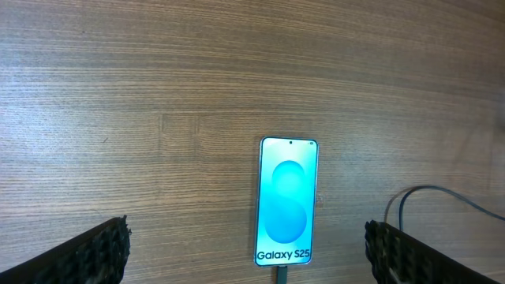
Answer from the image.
[request] From the tips of the fingers, how far forward along the approach axis is the phone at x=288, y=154?
[a] 28 cm [b] 19 cm [c] 65 cm [d] 43 cm
[reply] b
[request] Could you work out how far sideways the hand has to go to line up with the phone?
[a] right 4 cm [b] left 4 cm
[reply] a
